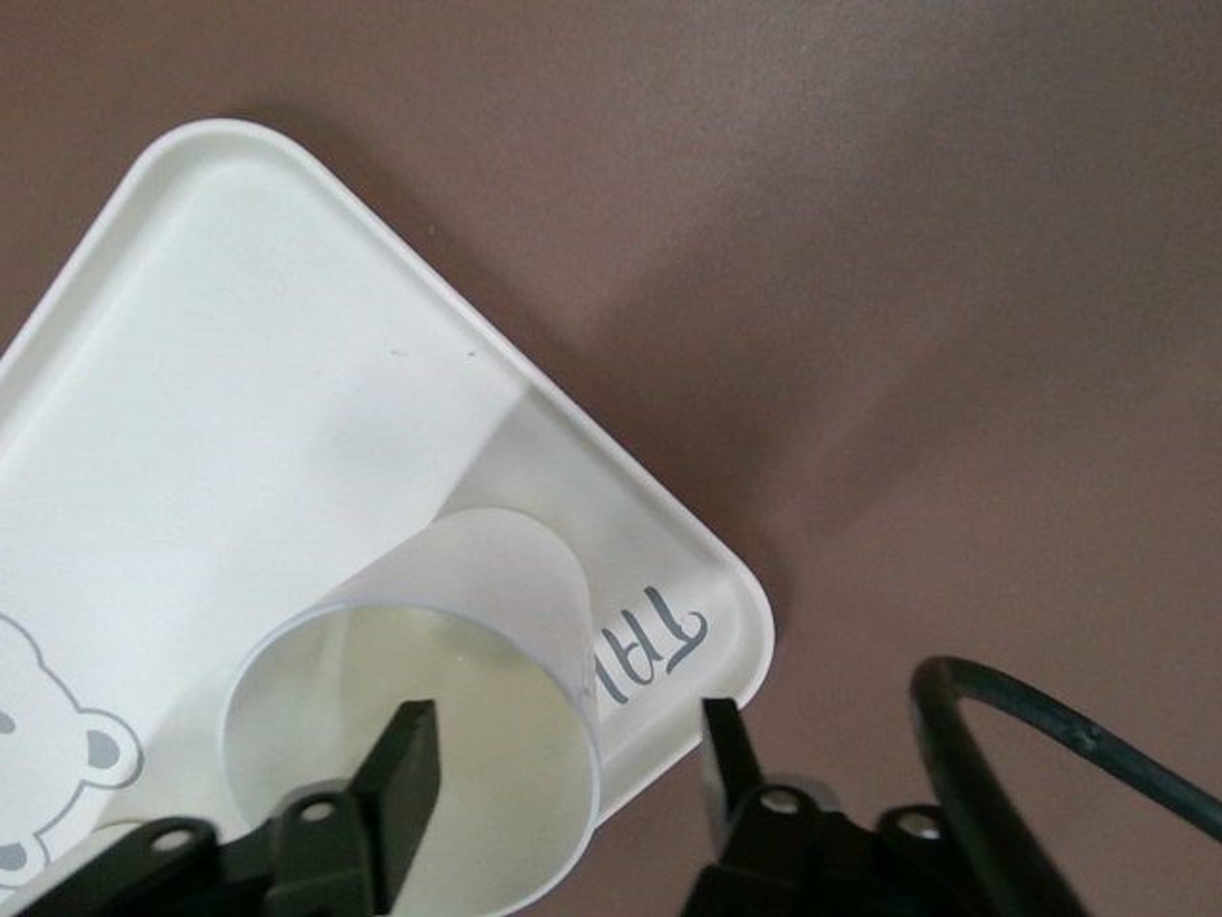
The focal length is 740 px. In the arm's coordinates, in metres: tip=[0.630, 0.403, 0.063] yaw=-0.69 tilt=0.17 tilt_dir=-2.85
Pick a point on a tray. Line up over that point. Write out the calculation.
Tray: at (249, 392)
Where the gripper would land: (587, 643)
Offset right in the image ~ -0.100 m
Offset up in the image ~ 0.066 m
Image right, in the arm's axes = (cos(yaw), sin(yaw)) = (cos(-0.69), sin(-0.69)) = (0.771, -0.637)
Image up, in the arm's axes = (-sin(yaw), cos(yaw)) = (0.637, 0.771)
Move = offset right * image right + offset up * image up = -0.100 * (0.771, -0.637) + 0.066 * (0.637, 0.771) = (-0.035, 0.115) m
New position = tip + move = (0.630, 0.403) + (-0.035, 0.115) = (0.595, 0.518) m
Distance to move = sqrt((-0.035)**2 + 0.115**2) = 0.120 m
Lined up before the move (within 0.02 m)? 0.120 >= 0.02, so no
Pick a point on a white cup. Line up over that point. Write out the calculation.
White cup: at (312, 692)
Where the gripper would land: (587, 643)
Offset right in the image ~ -0.060 m
Offset up in the image ~ 0.005 m (measured parallel to the ground, though from here the point appears below the landing spot)
Image right, in the arm's axes = (cos(yaw), sin(yaw)) = (cos(-0.69), sin(-0.69)) = (0.771, -0.637)
Image up, in the arm's axes = (-sin(yaw), cos(yaw)) = (0.637, 0.771)
Move = offset right * image right + offset up * image up = -0.060 * (0.771, -0.637) + 0.005 * (0.637, 0.771) = (-0.043, 0.042) m
New position = tip + move = (0.630, 0.403) + (-0.043, 0.042) = (0.587, 0.445) m
Distance to move = sqrt((-0.043)**2 + 0.042**2) = 0.060 m
Lined up before the move (within 0.02 m)? 0.060 >= 0.02, so no
